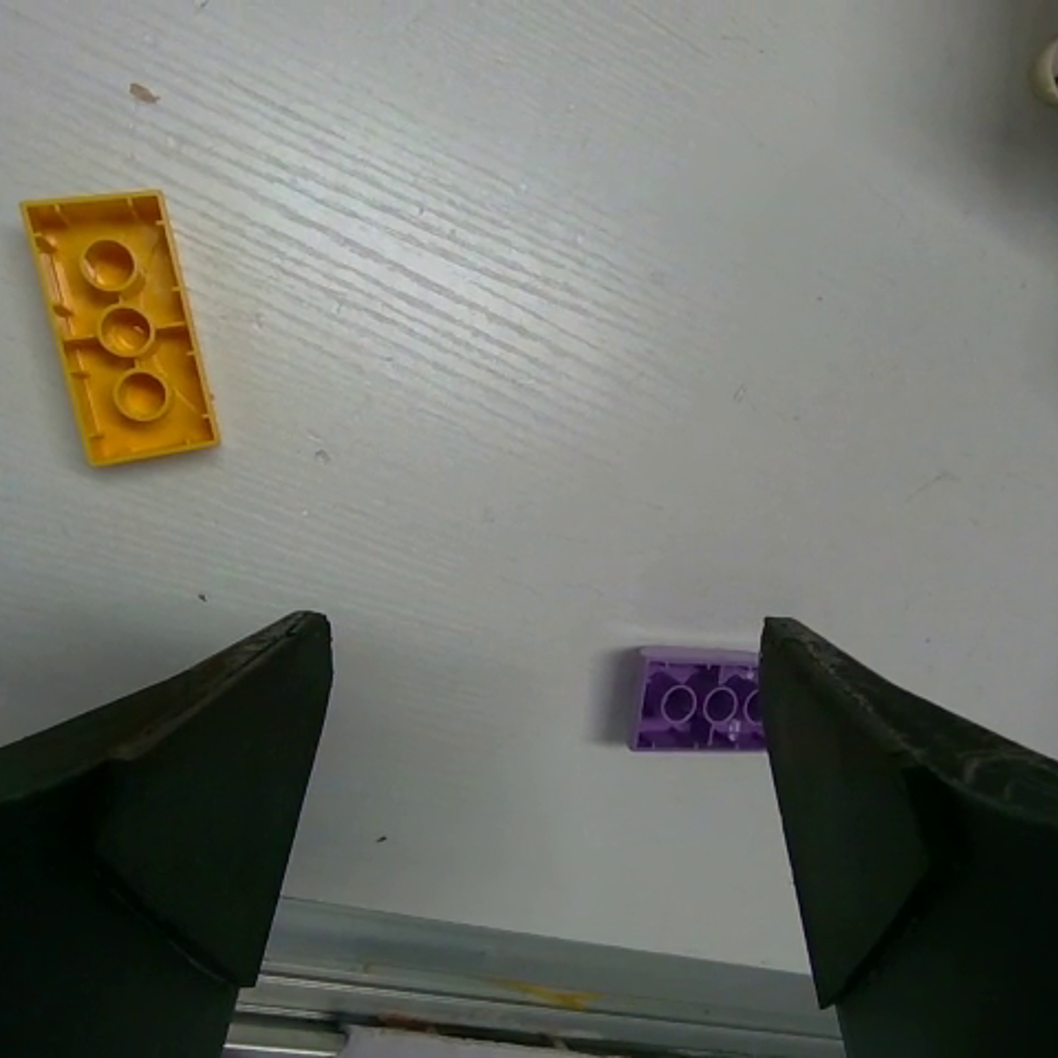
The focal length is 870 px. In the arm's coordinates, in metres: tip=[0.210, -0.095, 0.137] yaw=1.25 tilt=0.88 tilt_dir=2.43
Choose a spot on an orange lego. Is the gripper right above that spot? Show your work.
Orange lego: pixel (106, 254)
Where the gripper would land: (385, 555)
Gap right in the picture ≈ -0.071 m
Gap up in the picture ≈ 0.081 m
Picture right, in the arm's axes = (cos(yaw), sin(yaw)) = (cos(1.25), sin(1.25)) = (0.315, 0.949)
Picture up, in the arm's axes = (-sin(yaw), cos(yaw)) = (-0.949, 0.315)
Move = gap right * picture right + gap up * picture up = -0.071 * (0.315, 0.949) + 0.081 * (-0.949, 0.315) = (-0.099, -0.042) m
New position = tip + move = (0.210, -0.095) + (-0.099, -0.042) = (0.111, -0.137) m
Length of the move = sqrt((-0.099)^2 + (-0.042)^2) = 0.108 m
Lined up (within 0.02 m)? 0.108 >= 0.02, so no
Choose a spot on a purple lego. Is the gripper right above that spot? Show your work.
Purple lego: pixel (699, 695)
Where the gripper would land: (385, 555)
Gap right in the picture ≈ 0.099 m
Gap up in the picture ≈ -0.049 m
Picture right, in the arm's axes = (cos(yaw), sin(yaw)) = (cos(1.25), sin(1.25)) = (0.315, 0.949)
Picture up, in the arm's axes = (-sin(yaw), cos(yaw)) = (-0.949, 0.315)
Move = gap right * picture right + gap up * picture up = 0.099 * (0.315, 0.949) + (-0.049) * (-0.949, 0.315) = (0.078, 0.079) m
New position = tip + move = (0.210, -0.095) + (0.078, 0.079) = (0.288, -0.016) m
Length of the move = sqrt(0.078^2 + 0.079^2) = 0.111 m
Lined up (within 0.02 m)? 0.111 >= 0.02, so no
